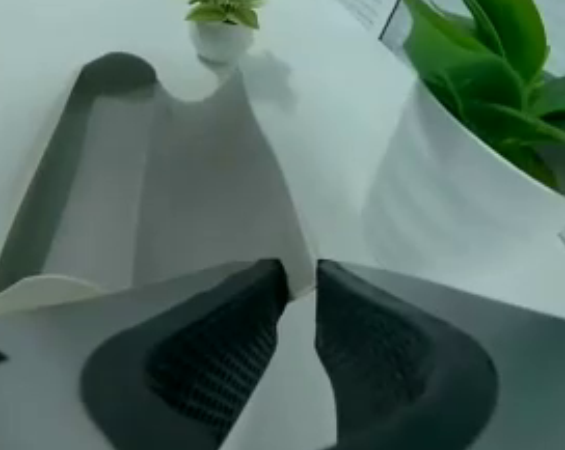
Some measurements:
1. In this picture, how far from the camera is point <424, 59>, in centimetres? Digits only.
9.2
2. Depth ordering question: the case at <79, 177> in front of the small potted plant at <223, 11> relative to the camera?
yes
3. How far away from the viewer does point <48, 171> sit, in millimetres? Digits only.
146
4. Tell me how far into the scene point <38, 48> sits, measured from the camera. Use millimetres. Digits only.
192
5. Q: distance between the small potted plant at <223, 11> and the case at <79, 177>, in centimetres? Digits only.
16.3
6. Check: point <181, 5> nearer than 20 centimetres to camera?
no
